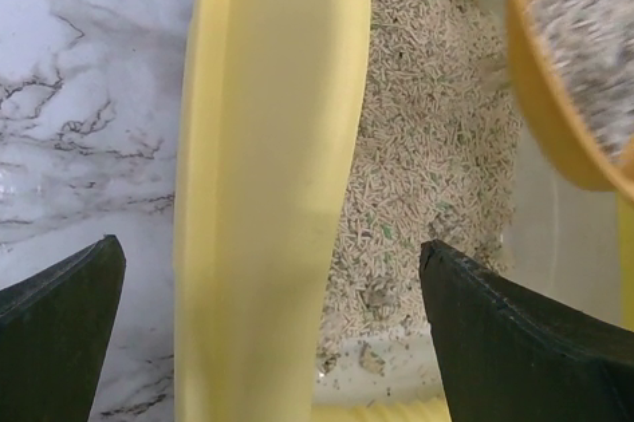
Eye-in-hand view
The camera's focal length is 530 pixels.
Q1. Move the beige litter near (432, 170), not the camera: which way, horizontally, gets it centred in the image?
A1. left

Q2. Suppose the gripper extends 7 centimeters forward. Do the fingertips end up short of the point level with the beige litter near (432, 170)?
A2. yes

